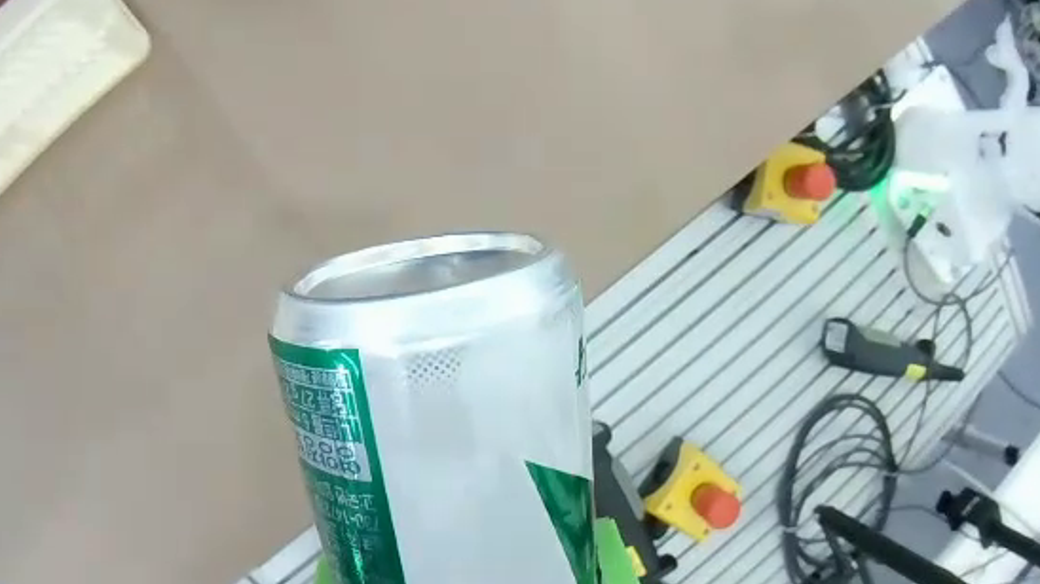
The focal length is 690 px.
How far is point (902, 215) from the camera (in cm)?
67.7
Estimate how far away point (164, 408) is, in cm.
46.9
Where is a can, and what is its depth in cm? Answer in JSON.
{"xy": [431, 355], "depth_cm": 9.6}
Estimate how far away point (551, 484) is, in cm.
10.8
